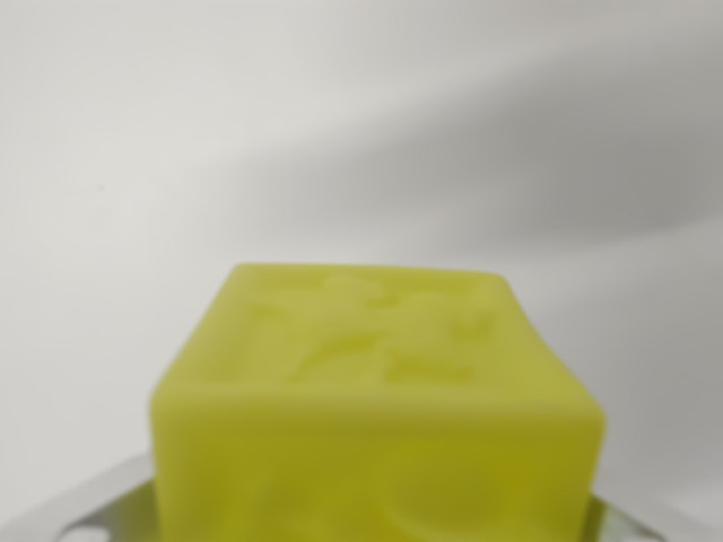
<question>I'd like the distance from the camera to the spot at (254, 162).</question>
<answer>It's about 24.9 cm away.</answer>
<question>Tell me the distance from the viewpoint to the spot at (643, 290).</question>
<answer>About 26.4 cm.</answer>
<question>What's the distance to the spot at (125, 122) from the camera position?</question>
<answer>The camera is 24.5 cm from the spot at (125, 122).</answer>
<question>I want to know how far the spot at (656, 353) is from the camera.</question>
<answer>I'd say 27.4 cm.</answer>
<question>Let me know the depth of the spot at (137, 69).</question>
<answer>Roughly 23.9 cm from the viewpoint.</answer>
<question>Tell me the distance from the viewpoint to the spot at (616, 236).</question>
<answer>Close to 25.7 cm.</answer>
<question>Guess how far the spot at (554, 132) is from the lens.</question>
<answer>Close to 24.4 cm.</answer>
